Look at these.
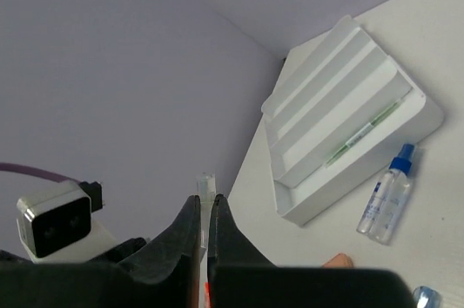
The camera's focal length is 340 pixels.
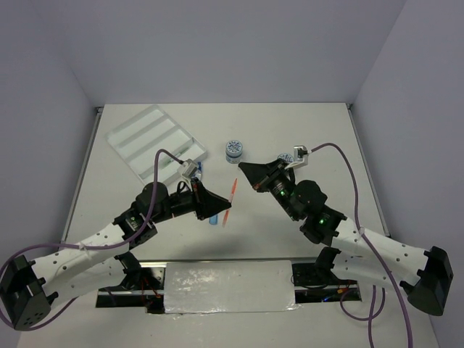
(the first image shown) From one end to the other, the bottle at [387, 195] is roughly 12.8 centimetres.
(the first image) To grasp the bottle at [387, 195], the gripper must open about 4.1 centimetres.
